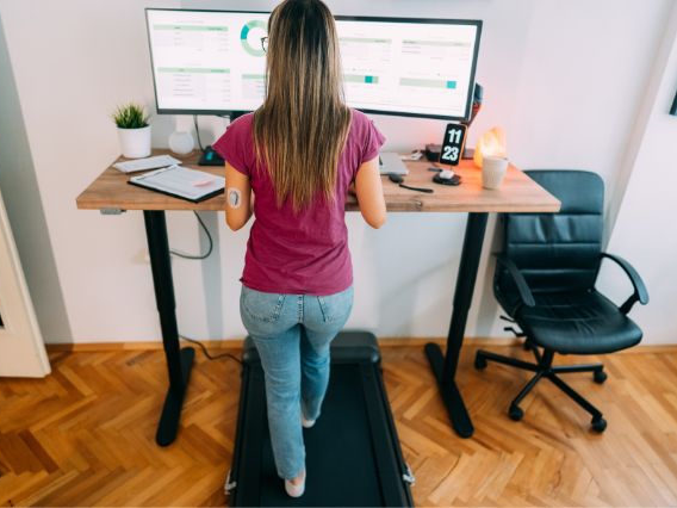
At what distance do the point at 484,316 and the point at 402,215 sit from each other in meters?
0.76

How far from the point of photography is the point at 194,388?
2.26 metres

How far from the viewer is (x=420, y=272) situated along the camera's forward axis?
2447 millimetres

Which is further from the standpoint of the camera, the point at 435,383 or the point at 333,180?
the point at 435,383

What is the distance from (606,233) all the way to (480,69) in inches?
40.0

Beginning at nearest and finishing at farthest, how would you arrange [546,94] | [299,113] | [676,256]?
[299,113] → [546,94] → [676,256]

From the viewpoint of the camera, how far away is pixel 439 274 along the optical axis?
8.09 ft

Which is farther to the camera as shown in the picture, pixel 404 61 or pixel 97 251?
pixel 97 251

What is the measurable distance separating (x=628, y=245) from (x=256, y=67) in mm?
1900

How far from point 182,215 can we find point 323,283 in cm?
108

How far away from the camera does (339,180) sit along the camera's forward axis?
1.24m

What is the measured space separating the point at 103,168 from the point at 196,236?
1.57ft

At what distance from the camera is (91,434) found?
199 centimetres

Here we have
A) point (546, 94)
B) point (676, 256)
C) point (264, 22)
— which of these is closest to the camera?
point (264, 22)

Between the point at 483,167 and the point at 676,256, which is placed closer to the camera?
the point at 483,167

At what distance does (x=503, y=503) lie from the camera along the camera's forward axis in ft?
5.98

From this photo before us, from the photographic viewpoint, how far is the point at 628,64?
2.06 metres

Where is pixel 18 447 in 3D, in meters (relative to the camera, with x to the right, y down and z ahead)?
(-1.26, 0.76, 1.91)

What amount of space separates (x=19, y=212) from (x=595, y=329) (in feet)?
8.12

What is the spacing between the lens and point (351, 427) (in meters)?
1.98

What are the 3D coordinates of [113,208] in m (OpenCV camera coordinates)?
(-0.70, -0.14, 1.53)

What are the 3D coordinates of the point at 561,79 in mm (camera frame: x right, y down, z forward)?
(920, -720, 2068)

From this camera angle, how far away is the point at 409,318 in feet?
8.47
